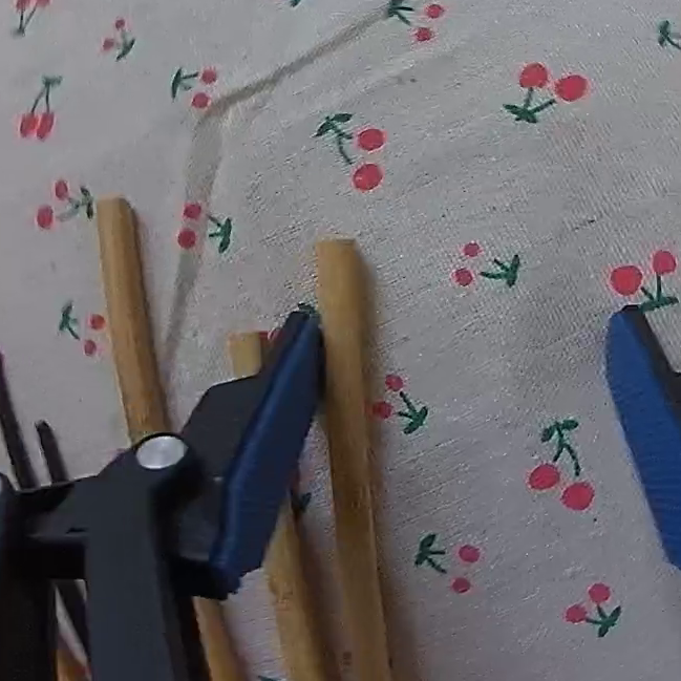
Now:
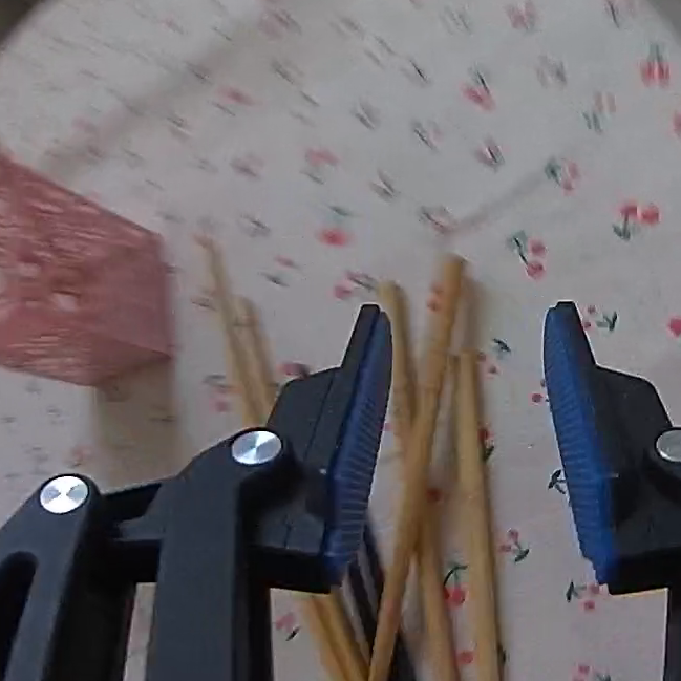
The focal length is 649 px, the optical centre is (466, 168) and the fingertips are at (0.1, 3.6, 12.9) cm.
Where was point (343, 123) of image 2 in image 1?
out of view
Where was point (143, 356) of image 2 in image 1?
out of view
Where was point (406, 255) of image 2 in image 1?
[146, 151]
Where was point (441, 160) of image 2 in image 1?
out of view
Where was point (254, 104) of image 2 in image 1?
out of view
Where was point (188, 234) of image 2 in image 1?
out of view
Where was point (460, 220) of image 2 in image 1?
[236, 92]
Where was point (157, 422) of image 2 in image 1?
out of view
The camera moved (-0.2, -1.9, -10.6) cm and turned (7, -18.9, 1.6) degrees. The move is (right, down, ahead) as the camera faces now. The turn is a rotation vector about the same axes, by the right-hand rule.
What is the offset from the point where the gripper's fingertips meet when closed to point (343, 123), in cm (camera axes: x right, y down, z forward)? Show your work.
In image 1: out of view, so can't triangulate
Depth ≈ 29.9 cm
Right of the camera = (x - centre x) · depth / focal length = (343 - 466) · 29.9 / 649 = -5.7 cm
Down from the camera = (y - centre y) · depth / focal length = (123 - 168) · 29.9 / 649 = -2.1 cm
Offset = (right, down, depth) - fingertips = (-5.7, -2.1, 29.9) - (0.1, 3.6, 12.9) = (-5.8, -5.7, 17.0) cm
Would closing now pinch that exact spot? no
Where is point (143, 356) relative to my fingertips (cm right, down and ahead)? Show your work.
In image 1: out of view, so can't triangulate
Depth ≈ 27.3 cm
Right of the camera ≈ -15.4 cm
Down from the camera ≈ 9.0 cm
Offset = (right, down, depth) - fingertips = (-15.4, 9.0, 27.3) - (0.1, 3.6, 12.9) = (-15.5, 5.4, 14.4) cm
Would closing now pinch that exact spot? no
